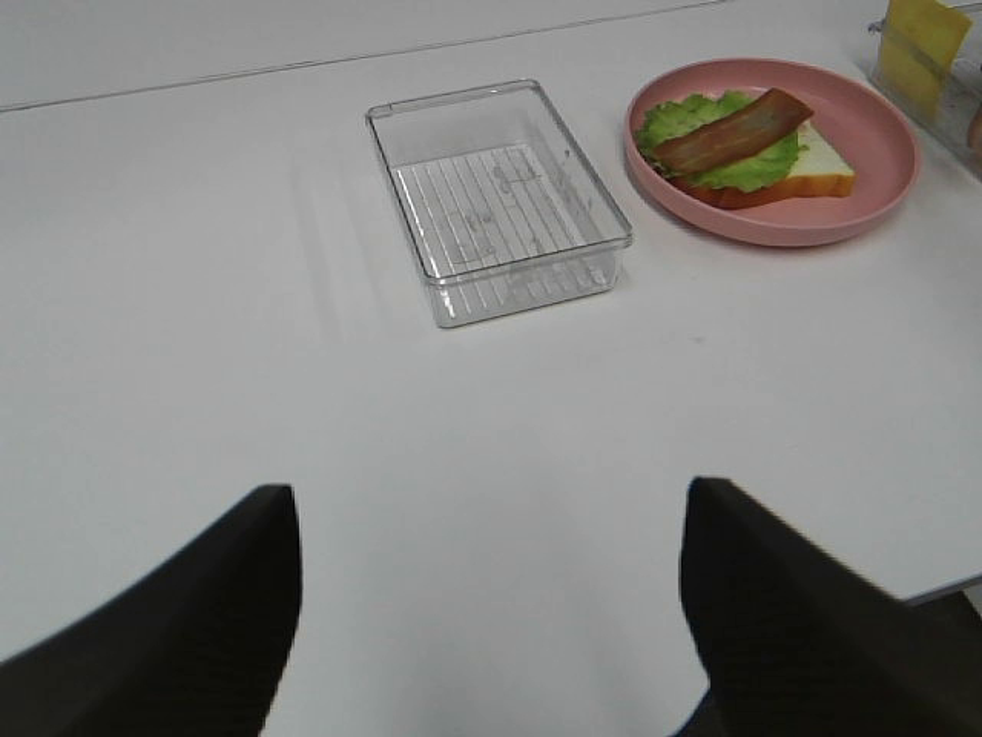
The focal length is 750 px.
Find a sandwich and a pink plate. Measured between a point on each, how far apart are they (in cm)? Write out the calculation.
Sandwich: pixel (734, 149), depth ≈ 54.3 cm
Pink plate: pixel (856, 122), depth ≈ 59.2 cm
Gap across the image ≈ 11.5 cm
Depth gap = 59.2 − 54.3 = 4.9 cm
Distance = √(gap across the image² + depth gap²) = √(11.5² + 4.9²) = 12.5 cm
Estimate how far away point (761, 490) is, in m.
0.403
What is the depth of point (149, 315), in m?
0.486
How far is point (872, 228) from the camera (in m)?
0.539
